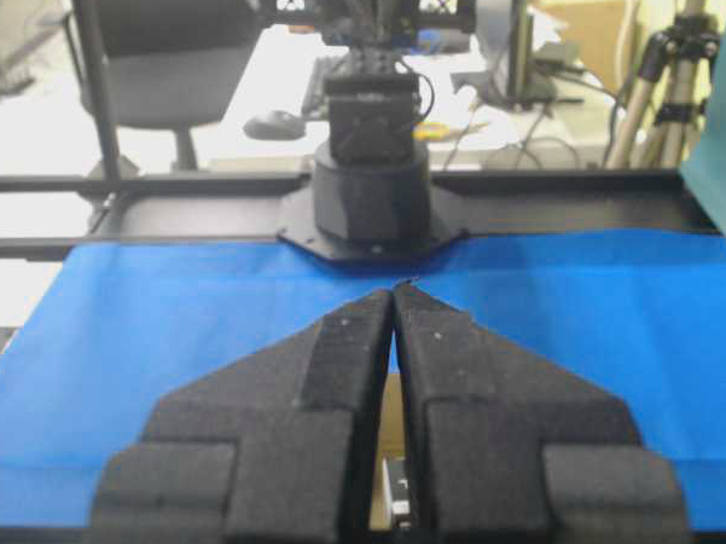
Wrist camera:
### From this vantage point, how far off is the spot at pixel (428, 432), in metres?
0.090 m.

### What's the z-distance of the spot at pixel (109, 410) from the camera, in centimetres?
60.3 cm.

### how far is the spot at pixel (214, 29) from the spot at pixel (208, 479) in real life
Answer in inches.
91.8 in.

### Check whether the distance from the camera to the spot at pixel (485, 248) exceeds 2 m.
No.

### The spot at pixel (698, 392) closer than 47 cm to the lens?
No.

